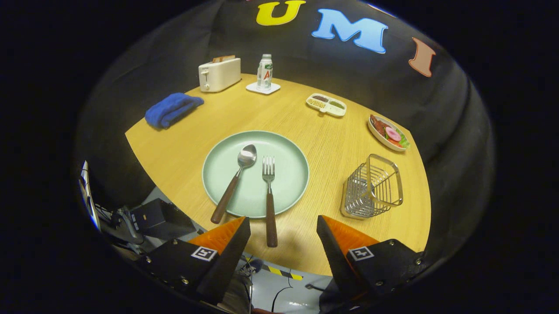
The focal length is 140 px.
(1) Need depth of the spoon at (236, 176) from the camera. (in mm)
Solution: approximately 244 mm
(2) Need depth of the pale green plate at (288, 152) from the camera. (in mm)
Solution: approximately 323 mm
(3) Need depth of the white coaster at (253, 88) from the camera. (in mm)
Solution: approximately 577 mm
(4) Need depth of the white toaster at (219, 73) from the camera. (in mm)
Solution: approximately 462 mm
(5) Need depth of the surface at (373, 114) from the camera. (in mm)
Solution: approximately 576 mm
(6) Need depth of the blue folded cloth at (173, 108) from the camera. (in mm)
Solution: approximately 331 mm
